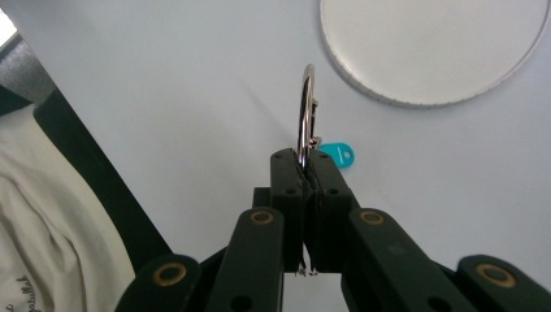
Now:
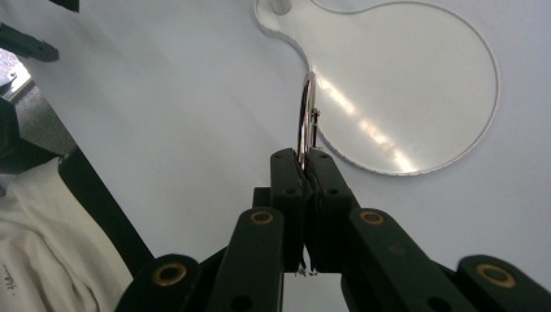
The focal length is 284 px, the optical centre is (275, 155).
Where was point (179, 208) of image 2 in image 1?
[167, 147]
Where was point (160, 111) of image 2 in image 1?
[145, 36]
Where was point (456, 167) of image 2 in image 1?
[487, 100]
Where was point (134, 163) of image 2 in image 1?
[115, 96]
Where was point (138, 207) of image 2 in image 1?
[120, 146]
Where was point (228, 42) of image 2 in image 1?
out of view
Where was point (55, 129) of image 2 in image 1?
[41, 91]
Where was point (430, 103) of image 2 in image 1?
[462, 24]
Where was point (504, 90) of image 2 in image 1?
out of view
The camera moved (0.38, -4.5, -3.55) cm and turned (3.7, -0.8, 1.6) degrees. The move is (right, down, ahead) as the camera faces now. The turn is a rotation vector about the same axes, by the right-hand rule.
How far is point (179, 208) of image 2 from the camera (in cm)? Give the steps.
In image 1: (167, 147)
Lens distortion: small
Corrected for the turn = (167, 147) rotated by (-3.7, 0.8, -1.6) degrees = (172, 168)
Parallax in y = 168 - 208 = -40 px
Pixels from centre = 168 - 155 = 13 px
Depth = (focal length · move down - pixels from centre · move ahead) / parallax = (284 · (-4.5) - 13 · (-3.55)) / (-40) = (-1278 - (-46.15)) / (-40) = -1231.85 / (-40) = 30.8 cm
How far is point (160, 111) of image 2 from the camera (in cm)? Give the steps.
In image 1: (145, 36)
Lens distortion: small
Corrected for the turn = (145, 36) rotated by (-3.7, 0.8, -1.6) degrees = (150, 61)
Parallax in y = 61 - 111 = -50 px
Pixels from centre = 61 - 155 = -94 px
Depth = (focal length · move down - pixels from centre · move ahead) / parallax = (284 · (-4.5) - (-94) · (-3.55)) / (-50) = (-1278 - 333.7) / (-50) = -1611.7 / (-50) = 32.2 cm
